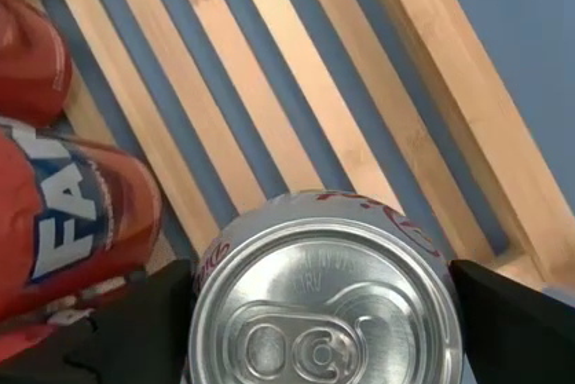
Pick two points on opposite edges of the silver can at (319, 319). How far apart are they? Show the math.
Physical size ≈ 5.1 cm
Opposite edges: (194, 319), (457, 319)
Apparent size = 457 - 194 = 263 px
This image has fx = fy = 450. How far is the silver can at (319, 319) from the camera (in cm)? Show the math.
Distance = focal length * physical size / apparent size = 450 * 5.1 / 263 = 8.7 cm
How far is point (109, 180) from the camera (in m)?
0.162
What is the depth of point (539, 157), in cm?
17.1
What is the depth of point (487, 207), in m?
0.197
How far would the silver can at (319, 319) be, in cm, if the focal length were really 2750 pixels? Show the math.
Distance = focal length * physical size / apparent size = 2750 * 5.1 / 263 = 53.3 cm
